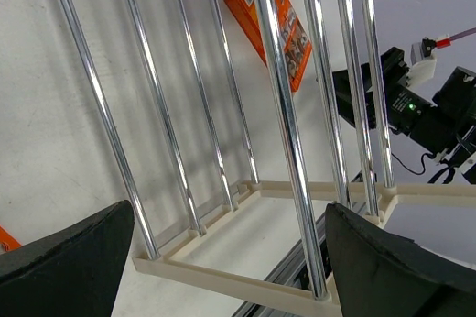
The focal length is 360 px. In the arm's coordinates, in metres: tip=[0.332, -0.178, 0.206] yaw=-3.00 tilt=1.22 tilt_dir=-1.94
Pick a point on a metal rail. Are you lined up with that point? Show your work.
Metal rail: pixel (113, 136)
Going straight down, the gripper lands at: (31, 200)
Offset right in the image ≈ 0.053 m
Offset up in the image ≈ 0.053 m
Image right, in the arm's axes = (cos(yaw), sin(yaw)) = (cos(-3.00), sin(-3.00)) = (-0.990, -0.141)
Image up, in the arm's axes = (-sin(yaw), cos(yaw)) = (0.141, -0.990)
Move = offset right × image right + offset up × image up = 0.053 × (-0.990, -0.141) + 0.053 × (0.141, -0.990) = (-0.045, -0.060) m
New position = tip + move = (0.332, -0.178) + (-0.045, -0.060) = (0.287, -0.238) m
Distance to move = √((-0.045)² + (-0.060)²) = 0.075 m
Lined up (within 0.02 m)? 0.075 ≥ 0.02, so no
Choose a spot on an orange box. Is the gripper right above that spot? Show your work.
Orange box: pixel (239, 0)
Going straight down, the gripper lands at: (31, 200)
Offset right in the image ≈ 0.212 m
Offset up in the image ≈ 0.240 m
Image right, in the arm's axes = (cos(yaw), sin(yaw)) = (cos(-3.00), sin(-3.00)) = (-0.990, -0.141)
Image up, in the arm's axes = (-sin(yaw), cos(yaw)) = (0.141, -0.990)
Move = offset right × image right + offset up × image up = 0.212 × (-0.990, -0.141) + 0.240 × (0.141, -0.990) = (-0.176, -0.267) m
New position = tip + move = (0.332, -0.178) + (-0.176, -0.267) = (0.156, -0.445) m
Distance to move = √((-0.176)² + (-0.267)²) = 0.320 m
Lined up (within 0.02 m)? 0.320 ≥ 0.02, so no
